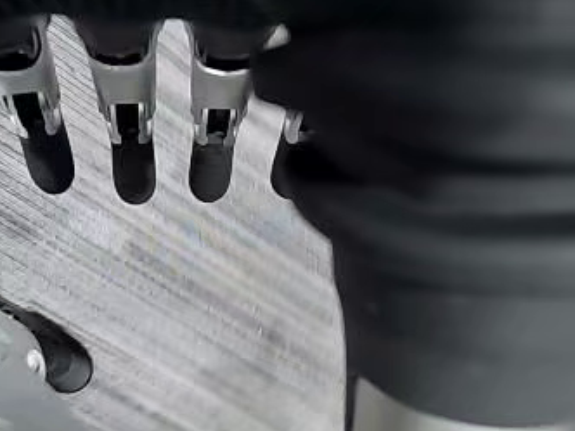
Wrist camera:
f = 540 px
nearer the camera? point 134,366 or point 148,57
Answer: point 148,57
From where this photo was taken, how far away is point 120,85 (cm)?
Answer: 15.6 centimetres
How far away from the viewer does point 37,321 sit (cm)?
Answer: 53.3 centimetres
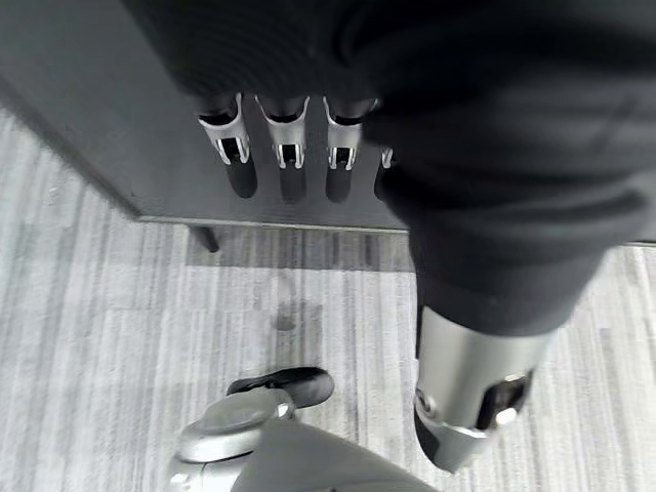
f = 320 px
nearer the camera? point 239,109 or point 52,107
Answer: point 239,109
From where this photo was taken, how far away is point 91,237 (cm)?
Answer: 61.3 centimetres
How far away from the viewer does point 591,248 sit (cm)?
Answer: 6.5 centimetres
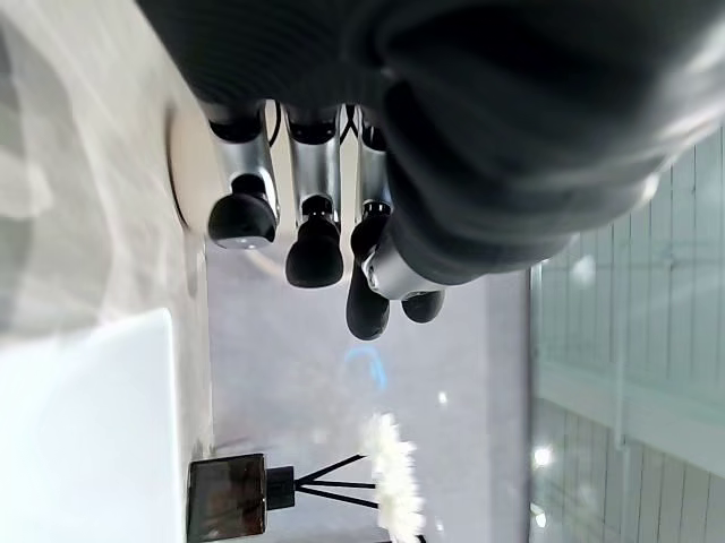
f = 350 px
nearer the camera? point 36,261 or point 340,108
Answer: point 36,261
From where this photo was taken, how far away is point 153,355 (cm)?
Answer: 16.6 centimetres
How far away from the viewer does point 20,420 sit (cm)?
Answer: 7.4 centimetres
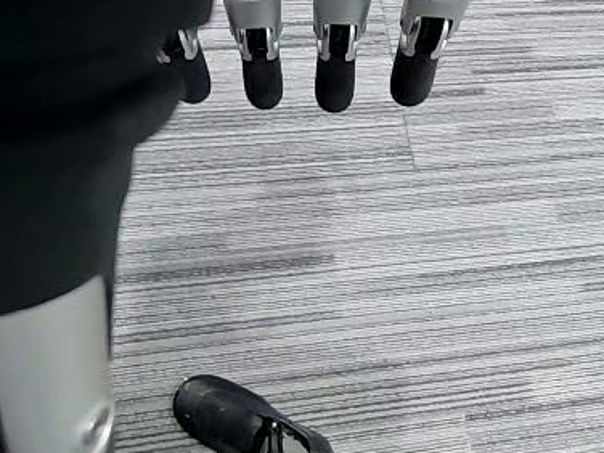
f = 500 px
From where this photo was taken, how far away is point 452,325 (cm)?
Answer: 61.0 centimetres
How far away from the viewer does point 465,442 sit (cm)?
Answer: 57.4 centimetres
